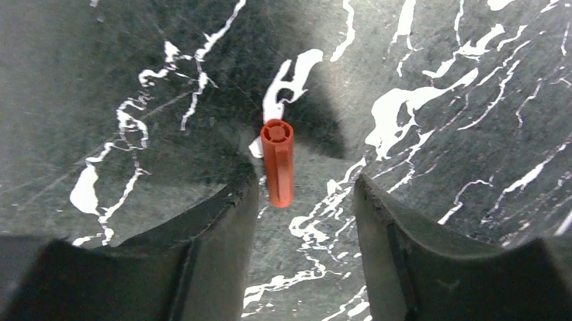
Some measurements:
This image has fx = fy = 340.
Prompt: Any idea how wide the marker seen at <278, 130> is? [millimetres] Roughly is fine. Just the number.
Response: 11

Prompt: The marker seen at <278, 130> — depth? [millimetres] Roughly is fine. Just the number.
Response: 128

